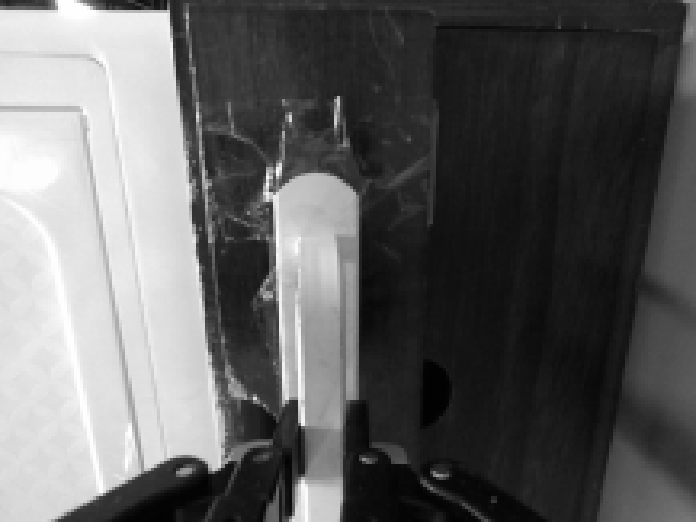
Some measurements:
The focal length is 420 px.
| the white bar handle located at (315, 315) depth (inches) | 5.0 |
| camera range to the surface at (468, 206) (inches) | 7.2 |
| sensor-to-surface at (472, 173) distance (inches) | 7.1 |
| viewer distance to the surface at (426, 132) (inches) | 5.7 |
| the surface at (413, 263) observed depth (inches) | 6.2 |
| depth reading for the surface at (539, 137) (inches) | 7.0 |
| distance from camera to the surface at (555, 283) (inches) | 7.8 |
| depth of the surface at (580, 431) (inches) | 8.9 |
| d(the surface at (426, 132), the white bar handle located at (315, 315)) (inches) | 2.9 |
